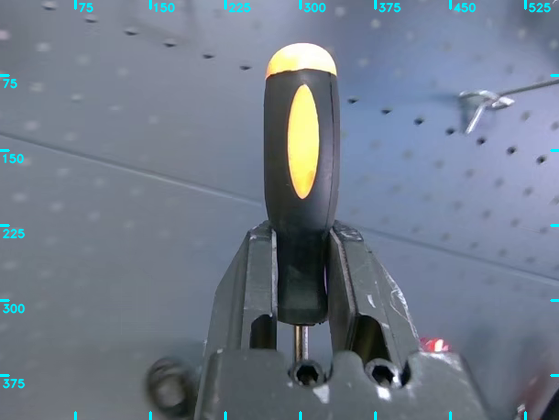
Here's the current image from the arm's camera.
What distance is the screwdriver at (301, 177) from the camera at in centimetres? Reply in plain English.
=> The screwdriver at (301, 177) sits 10.8 cm from the camera.
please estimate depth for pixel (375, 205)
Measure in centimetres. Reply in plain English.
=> From where the picture was taken, pixel (375, 205) is about 25.6 cm away.
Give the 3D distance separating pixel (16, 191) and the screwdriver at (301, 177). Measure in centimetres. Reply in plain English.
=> distance from pixel (16, 191) to the screwdriver at (301, 177) is roughly 21.5 cm
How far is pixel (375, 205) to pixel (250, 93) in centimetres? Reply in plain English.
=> The straight-line distance between pixel (375, 205) and pixel (250, 93) is 11.5 cm.
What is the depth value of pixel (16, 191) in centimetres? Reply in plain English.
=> From the lens, pixel (16, 191) is about 23.0 cm away.
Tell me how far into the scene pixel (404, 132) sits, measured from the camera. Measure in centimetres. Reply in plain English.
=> In this image, the depth of pixel (404, 132) is roughly 24.9 cm.
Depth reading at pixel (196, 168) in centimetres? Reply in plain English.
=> The distance from the camera to pixel (196, 168) comes out to 23.9 cm.
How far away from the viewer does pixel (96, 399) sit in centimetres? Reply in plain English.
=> The range from the camera to pixel (96, 399) is 25.9 cm.
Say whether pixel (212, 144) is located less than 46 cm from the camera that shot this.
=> yes
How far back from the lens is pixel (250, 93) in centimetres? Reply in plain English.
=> The z-distance from the camera to pixel (250, 93) is 23.4 cm.
